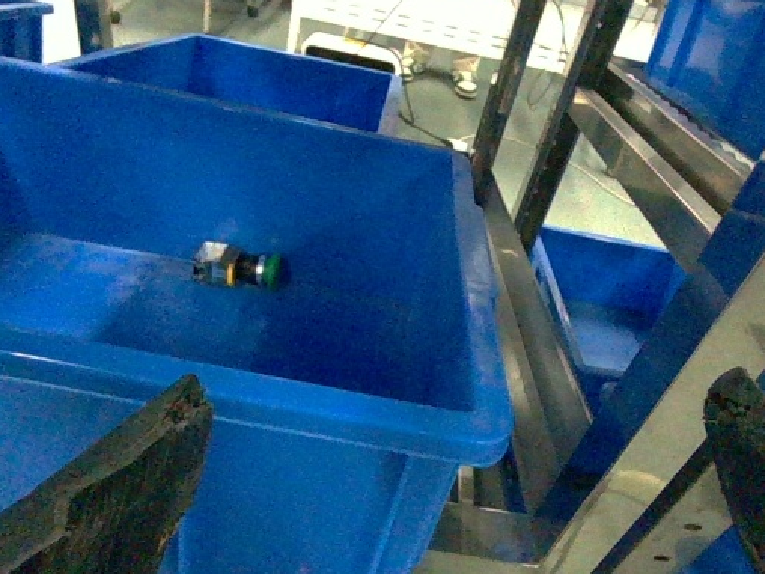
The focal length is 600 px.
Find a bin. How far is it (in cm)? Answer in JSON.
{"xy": [220, 68], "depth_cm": 99.6}
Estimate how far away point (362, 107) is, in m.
1.019
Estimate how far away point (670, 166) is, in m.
0.614
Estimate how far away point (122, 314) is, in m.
0.525
